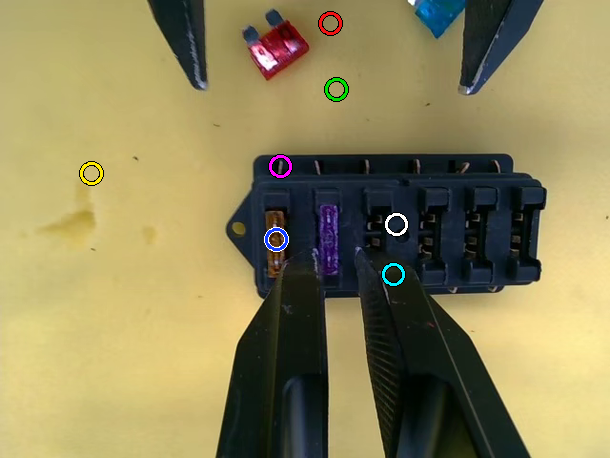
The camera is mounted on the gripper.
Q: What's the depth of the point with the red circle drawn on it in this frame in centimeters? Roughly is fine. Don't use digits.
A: thirteen centimetres
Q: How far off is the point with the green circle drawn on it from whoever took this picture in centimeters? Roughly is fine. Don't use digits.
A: fourteen centimetres
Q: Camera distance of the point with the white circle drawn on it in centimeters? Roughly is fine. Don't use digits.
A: twelve centimetres
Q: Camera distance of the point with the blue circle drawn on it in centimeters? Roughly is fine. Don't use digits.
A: eleven centimetres
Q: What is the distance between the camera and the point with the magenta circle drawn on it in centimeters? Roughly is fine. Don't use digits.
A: thirteen centimetres
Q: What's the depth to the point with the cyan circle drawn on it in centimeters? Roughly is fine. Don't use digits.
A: eight centimetres
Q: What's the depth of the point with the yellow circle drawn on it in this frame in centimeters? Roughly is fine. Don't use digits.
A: thirteen centimetres
